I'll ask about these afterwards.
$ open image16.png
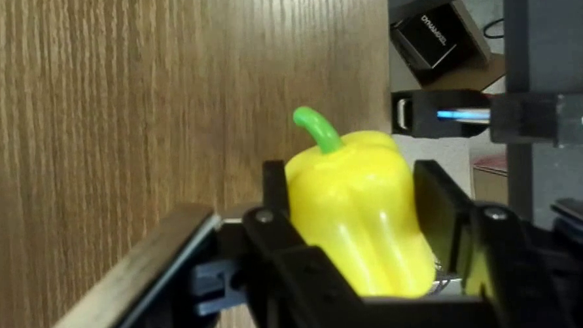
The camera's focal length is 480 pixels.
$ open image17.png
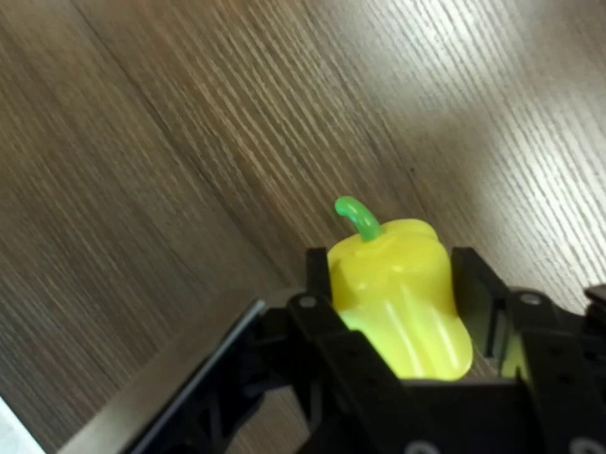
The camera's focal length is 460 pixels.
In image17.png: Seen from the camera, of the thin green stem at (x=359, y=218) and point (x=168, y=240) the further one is point (x=168, y=240).
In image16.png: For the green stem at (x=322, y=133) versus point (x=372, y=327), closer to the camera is point (x=372, y=327).
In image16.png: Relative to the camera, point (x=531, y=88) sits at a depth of 8 inches.
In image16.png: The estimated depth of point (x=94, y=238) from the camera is 8 inches.
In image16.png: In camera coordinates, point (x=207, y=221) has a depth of 5 inches.
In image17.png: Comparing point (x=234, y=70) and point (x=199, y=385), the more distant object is point (x=234, y=70).
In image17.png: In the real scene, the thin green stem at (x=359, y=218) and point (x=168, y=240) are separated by 4 inches, point to point.
